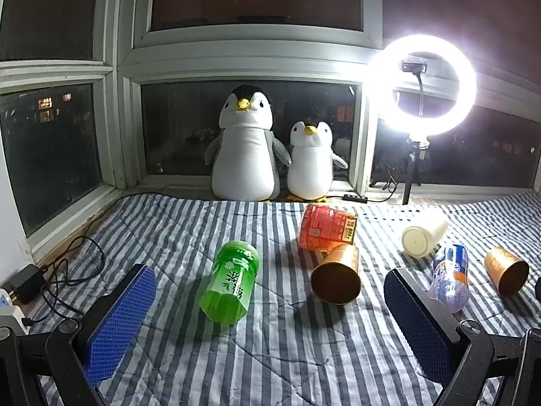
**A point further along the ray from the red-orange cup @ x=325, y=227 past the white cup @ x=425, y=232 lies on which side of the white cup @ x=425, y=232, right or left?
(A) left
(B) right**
(B)

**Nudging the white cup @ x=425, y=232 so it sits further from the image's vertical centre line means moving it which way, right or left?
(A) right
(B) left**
(A)

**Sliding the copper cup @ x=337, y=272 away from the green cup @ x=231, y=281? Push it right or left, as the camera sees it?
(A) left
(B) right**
(B)

